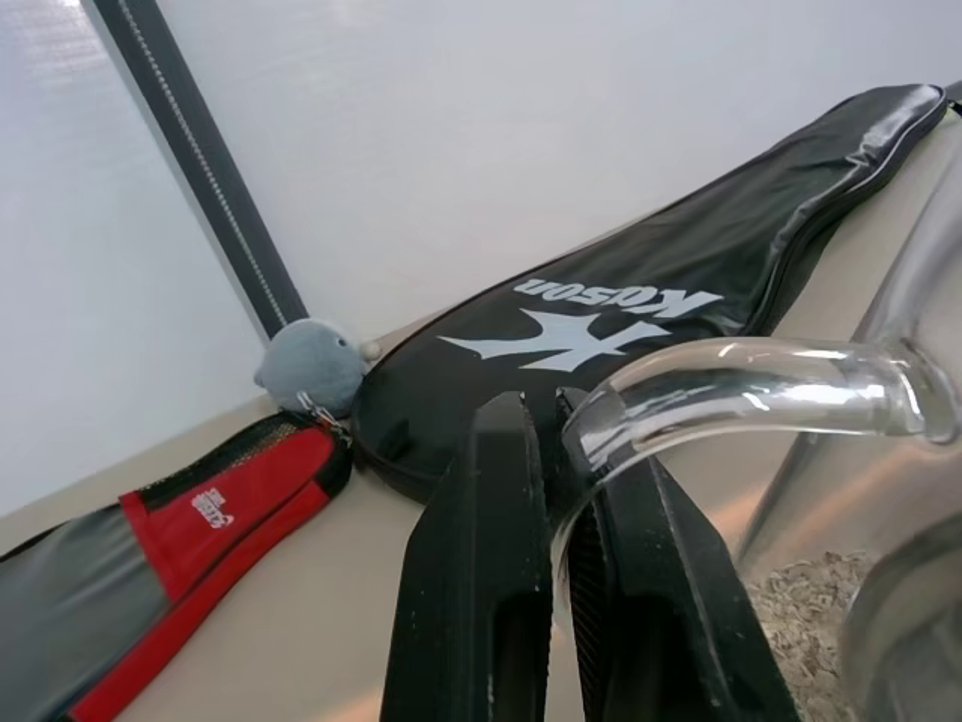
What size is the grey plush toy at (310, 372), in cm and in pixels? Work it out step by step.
Real span ≈ 6.0 cm
Edge pixels: (294, 410), (331, 327)
Apparent span = √((331 - 294)² + (410 - 327)²) = 91 px
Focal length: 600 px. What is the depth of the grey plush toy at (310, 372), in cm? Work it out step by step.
Depth = focal length × real span / apparent span = 600 × 6.0 / 91 = 39.6 cm
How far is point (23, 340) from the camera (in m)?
0.587
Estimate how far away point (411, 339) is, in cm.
44.1
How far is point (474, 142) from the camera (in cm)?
69.8
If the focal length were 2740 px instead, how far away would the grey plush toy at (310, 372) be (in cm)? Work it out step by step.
Depth = focal length × real span / apparent span = 2740 × 6.0 / 91 = 180.7 cm
